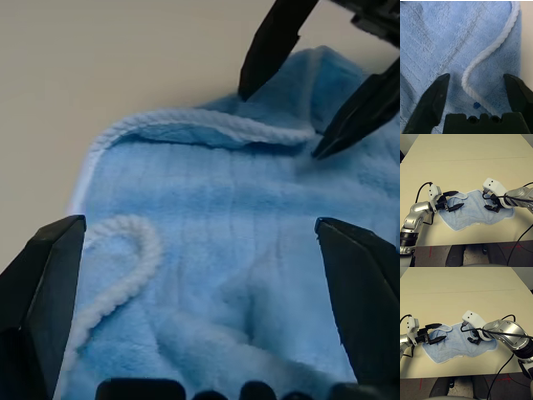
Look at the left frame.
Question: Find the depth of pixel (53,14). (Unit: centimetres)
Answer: 41.4cm

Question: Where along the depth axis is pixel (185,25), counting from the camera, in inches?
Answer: 16.4in

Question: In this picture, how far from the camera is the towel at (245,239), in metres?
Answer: 0.216m

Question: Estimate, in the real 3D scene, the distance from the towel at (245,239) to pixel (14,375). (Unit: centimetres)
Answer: 15.2cm

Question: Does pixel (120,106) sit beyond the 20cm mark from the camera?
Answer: Yes

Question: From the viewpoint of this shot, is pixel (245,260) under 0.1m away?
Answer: No

